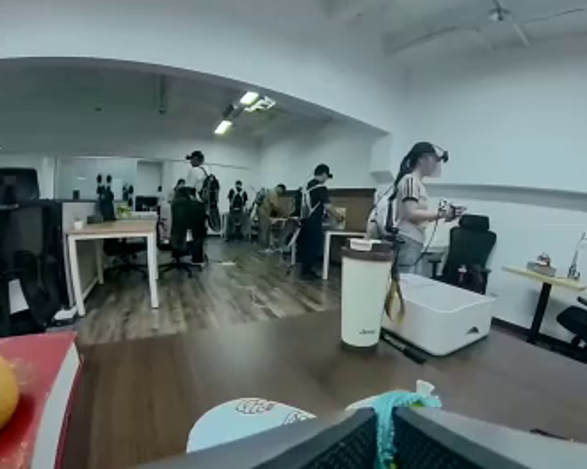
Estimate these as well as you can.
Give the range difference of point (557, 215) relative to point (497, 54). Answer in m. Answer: -0.51
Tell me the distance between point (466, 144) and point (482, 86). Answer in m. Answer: 0.70
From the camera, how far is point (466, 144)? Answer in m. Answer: 2.48
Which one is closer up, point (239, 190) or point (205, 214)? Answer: point (205, 214)
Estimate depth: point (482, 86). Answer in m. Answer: 2.30
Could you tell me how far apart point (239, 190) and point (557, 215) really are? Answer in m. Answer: 5.74
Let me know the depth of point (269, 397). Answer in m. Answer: 0.31
